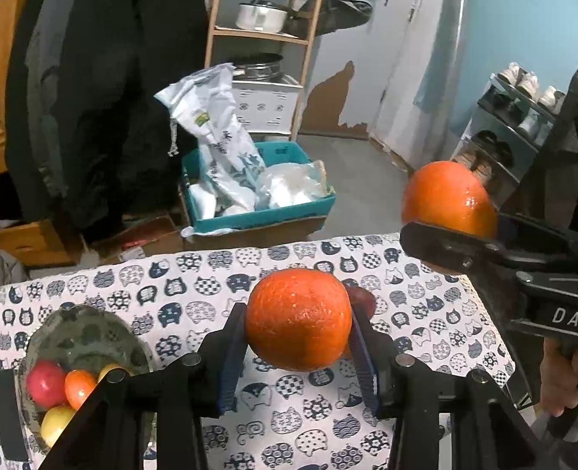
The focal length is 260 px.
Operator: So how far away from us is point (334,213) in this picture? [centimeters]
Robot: 119.9 cm.
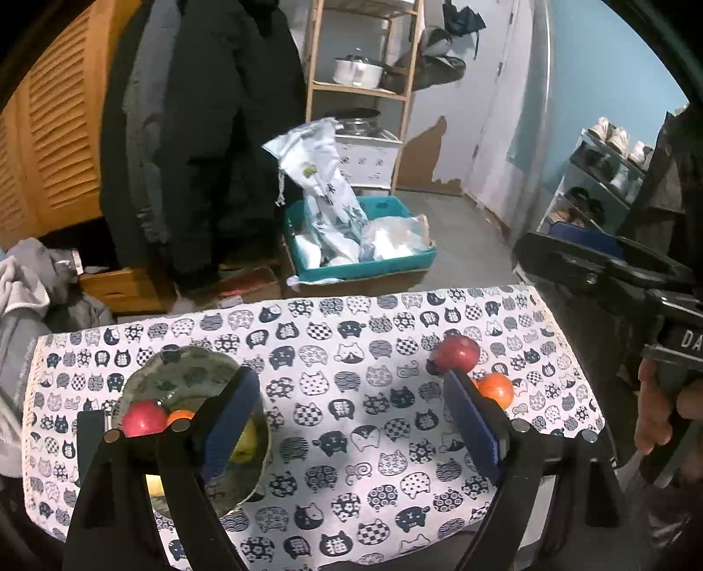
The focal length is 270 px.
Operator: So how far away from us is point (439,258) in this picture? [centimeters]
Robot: 126.3 cm.
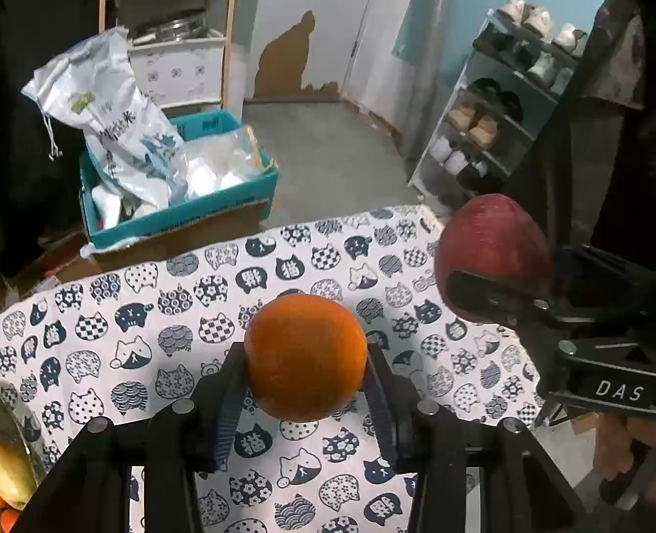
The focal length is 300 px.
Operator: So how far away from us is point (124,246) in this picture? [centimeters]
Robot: 39.2 cm.
